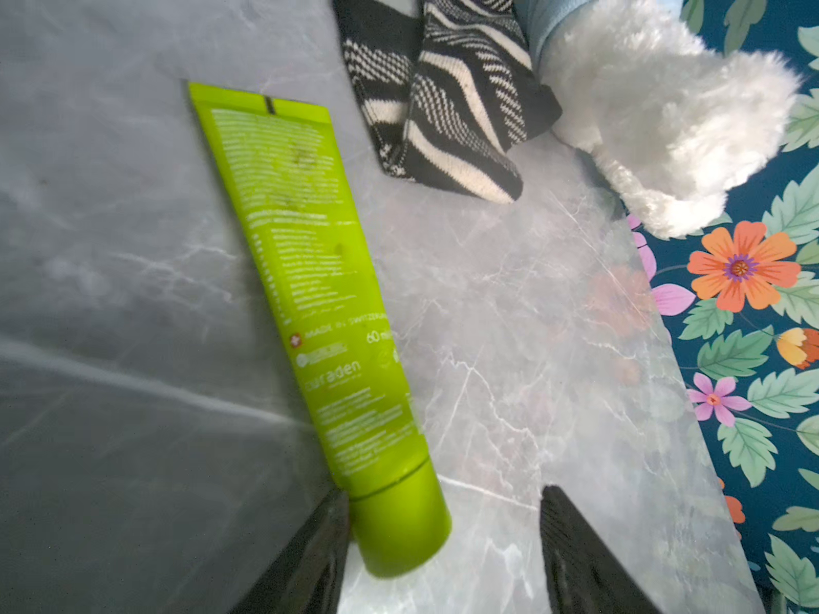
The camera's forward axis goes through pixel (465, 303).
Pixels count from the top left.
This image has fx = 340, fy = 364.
Input: To reach the lime-green plastic toothpaste tube, what x, y, z offset in inches should be added to the fingertip position? Axes are the camera's: x forward, y left, z up.
Output: (0.2, 1.7, 2.1)
Input: In the camera frame (x forward, y left, z up), what are the coordinates of the black-and-white striped knitted sock if the origin is placed at the point where the gripper's fingertips meet? Use inches.
Output: (3.1, 0.0, 5.4)
